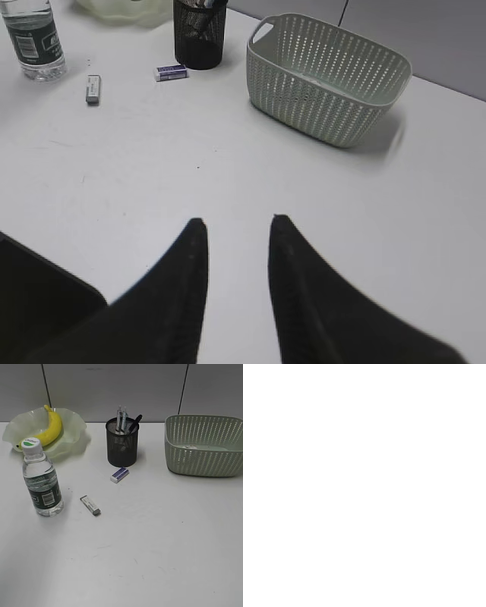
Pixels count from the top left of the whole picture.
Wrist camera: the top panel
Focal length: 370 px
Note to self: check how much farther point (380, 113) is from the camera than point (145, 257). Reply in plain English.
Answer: Compared with point (145, 257), point (380, 113) is farther from the lens by 3.1 in.
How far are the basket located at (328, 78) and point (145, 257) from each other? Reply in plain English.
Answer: Taking depth into account, the basket located at (328, 78) and point (145, 257) are 15.4 in apart.
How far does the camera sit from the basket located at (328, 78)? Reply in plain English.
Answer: The camera is separated from the basket located at (328, 78) by 23.2 in.
